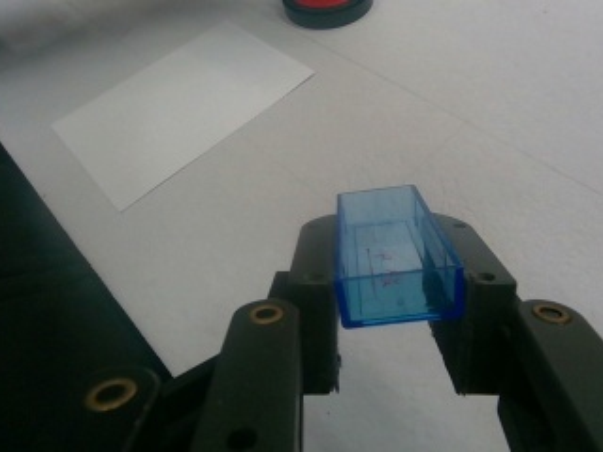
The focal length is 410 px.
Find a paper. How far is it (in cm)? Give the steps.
Position in the image: (140, 132)
Endpoints: (86, 168), (263, 43)
Apparent size = √((263 − 86)² + (168 − 43)²) = 217 px
True size ≈ 14.5 cm
Distance = focal length × true size / apparent size = 410 × 14.5 / 217 = 27.4 cm
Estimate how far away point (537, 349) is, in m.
0.062
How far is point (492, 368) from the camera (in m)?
0.077
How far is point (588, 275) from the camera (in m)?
0.181
